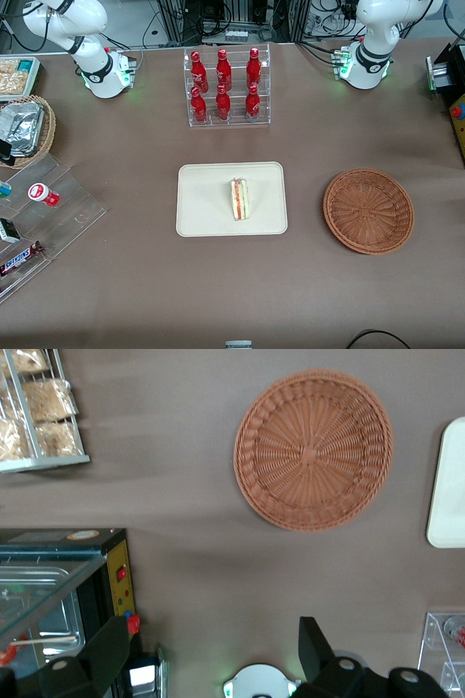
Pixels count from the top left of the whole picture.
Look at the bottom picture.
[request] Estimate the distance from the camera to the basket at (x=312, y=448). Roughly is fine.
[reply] The estimated depth of the basket at (x=312, y=448) from the camera is 0.58 m.
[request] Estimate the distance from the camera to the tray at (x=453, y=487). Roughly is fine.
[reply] The estimated depth of the tray at (x=453, y=487) from the camera is 0.59 m.
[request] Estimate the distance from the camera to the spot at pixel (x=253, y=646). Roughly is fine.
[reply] The estimated depth of the spot at pixel (x=253, y=646) from the camera is 0.72 m.
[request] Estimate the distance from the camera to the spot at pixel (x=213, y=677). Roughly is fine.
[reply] The estimated depth of the spot at pixel (x=213, y=677) from the camera is 0.75 m.
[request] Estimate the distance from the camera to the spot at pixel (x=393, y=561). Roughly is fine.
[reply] The estimated depth of the spot at pixel (x=393, y=561) from the camera is 0.65 m.
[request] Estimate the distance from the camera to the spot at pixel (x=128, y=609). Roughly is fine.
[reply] The estimated depth of the spot at pixel (x=128, y=609) from the camera is 0.66 m.
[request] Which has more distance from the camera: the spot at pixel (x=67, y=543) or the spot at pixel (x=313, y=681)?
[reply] Between the spot at pixel (x=313, y=681) and the spot at pixel (x=67, y=543), the more distant from the lens is the spot at pixel (x=67, y=543).
